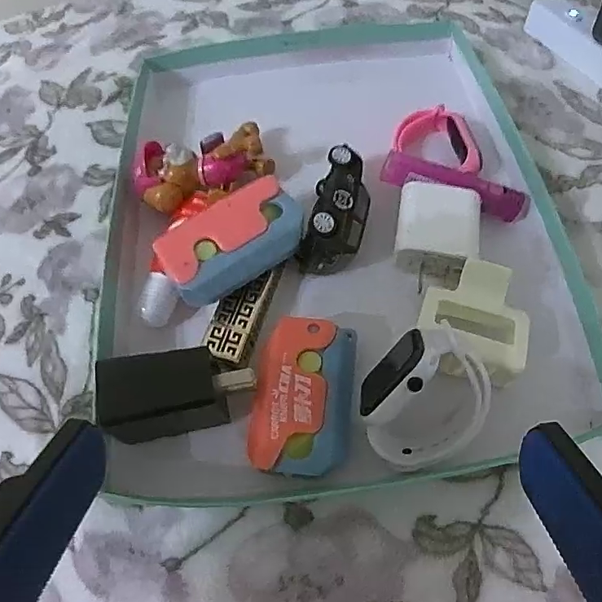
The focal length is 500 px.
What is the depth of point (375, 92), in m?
0.329
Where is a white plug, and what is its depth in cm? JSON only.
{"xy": [438, 225], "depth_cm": 24.0}
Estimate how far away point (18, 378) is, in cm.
24.4
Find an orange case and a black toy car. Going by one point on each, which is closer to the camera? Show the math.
Orange case: at (300, 404), depth ≈ 20.5 cm
Black toy car: at (340, 208), depth ≈ 24.4 cm
Depths: 20.5 < 24.4
Closer to the camera: orange case
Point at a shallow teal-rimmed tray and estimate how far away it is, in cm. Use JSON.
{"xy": [543, 207], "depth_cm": 24.8}
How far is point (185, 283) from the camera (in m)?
0.220
